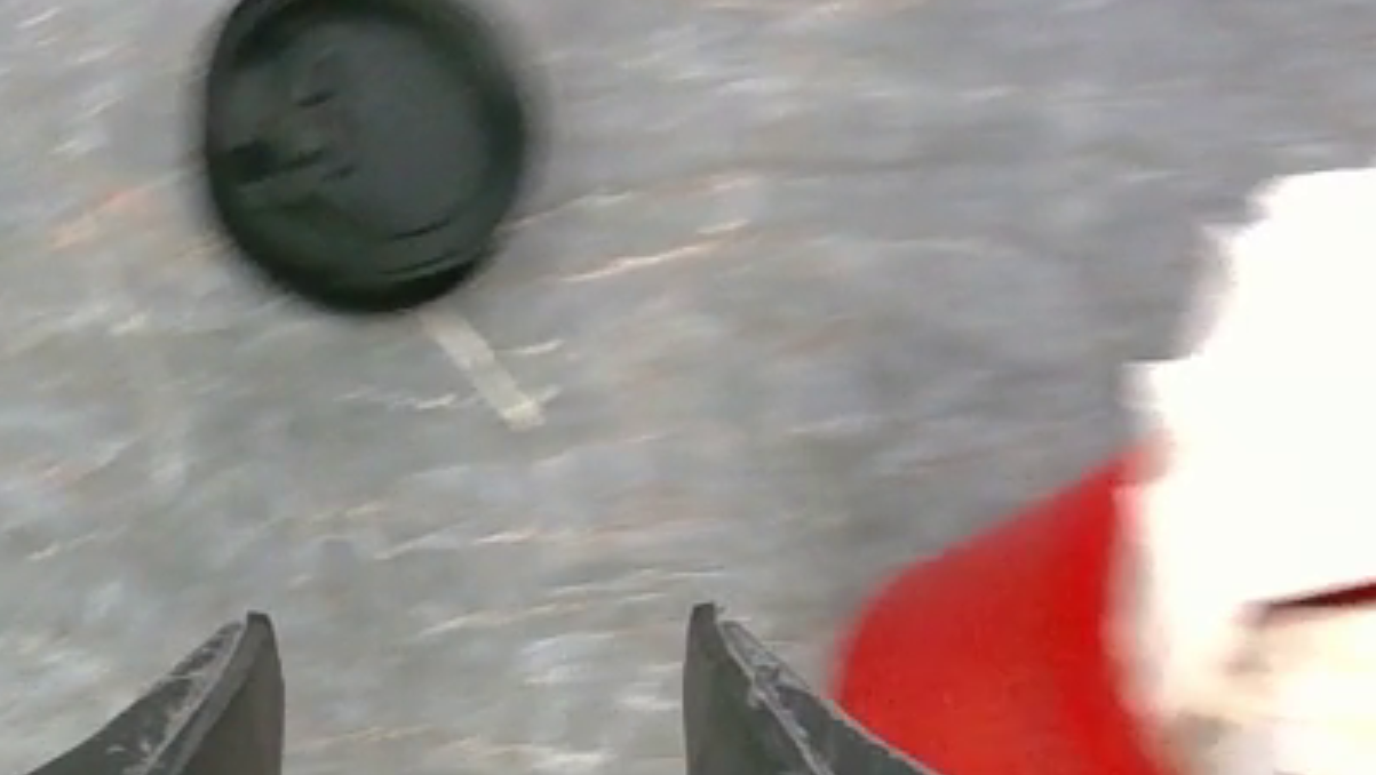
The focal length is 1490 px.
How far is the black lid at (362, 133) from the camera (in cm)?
40.2
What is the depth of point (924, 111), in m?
0.470
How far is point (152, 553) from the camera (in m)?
0.405
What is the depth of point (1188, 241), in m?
0.469
